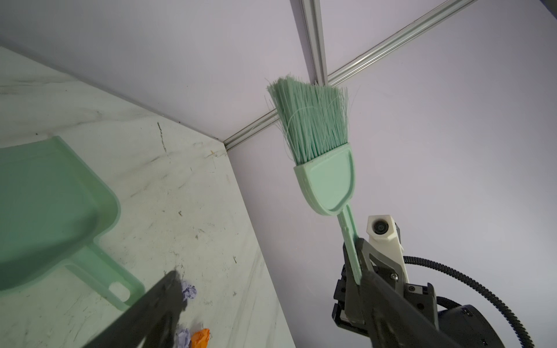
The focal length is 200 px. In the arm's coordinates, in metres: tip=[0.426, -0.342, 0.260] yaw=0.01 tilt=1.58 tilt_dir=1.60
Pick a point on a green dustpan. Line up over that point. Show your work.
Green dustpan: at (59, 206)
Going straight down, the gripper lands: below the image
Error right in the image ~ -0.090 m
Error up in the image ~ 0.128 m
Image right, in the arm's axes = (cos(yaw), sin(yaw)) = (cos(0.01), sin(0.01)) = (1.000, 0.010)
Image up, in the arm's axes = (-sin(yaw), cos(yaw)) = (-0.010, 1.000)
Move = error right * image right + error up * image up = -0.090 * (1.000, 0.010) + 0.128 * (-0.010, 1.000) = (-0.091, 0.127) m
Target = tip + move = (0.426, -0.342) + (-0.091, 0.127) = (0.335, -0.215) m
Length of the move = sqrt((-0.091)**2 + 0.127**2) = 0.156 m
Lined up already (within 0.02 m)? 0.156 >= 0.02, so no
